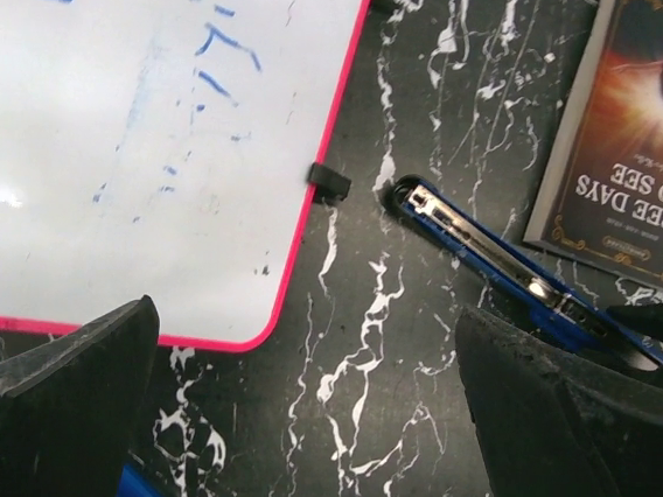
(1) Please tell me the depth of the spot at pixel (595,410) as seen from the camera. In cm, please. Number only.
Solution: 7.8
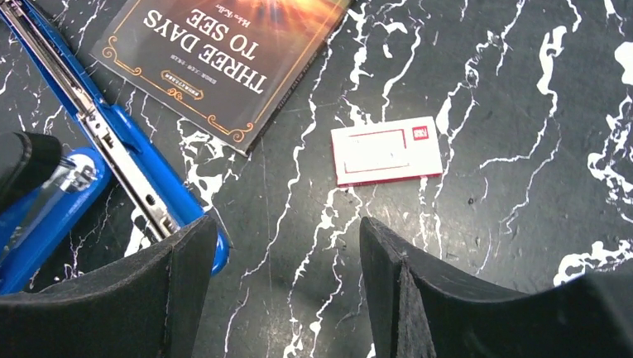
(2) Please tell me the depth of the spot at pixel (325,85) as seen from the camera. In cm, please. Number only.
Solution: 26.6
